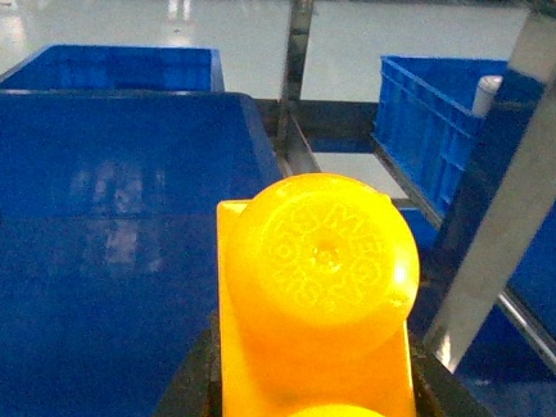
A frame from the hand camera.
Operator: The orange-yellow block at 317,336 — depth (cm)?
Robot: 7 cm
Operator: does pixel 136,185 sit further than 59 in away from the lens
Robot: no
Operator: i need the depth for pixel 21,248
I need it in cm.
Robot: 61 cm
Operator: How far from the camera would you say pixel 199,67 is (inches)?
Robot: 41 in
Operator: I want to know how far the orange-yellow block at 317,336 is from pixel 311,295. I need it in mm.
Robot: 6 mm
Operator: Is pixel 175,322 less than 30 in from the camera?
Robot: yes
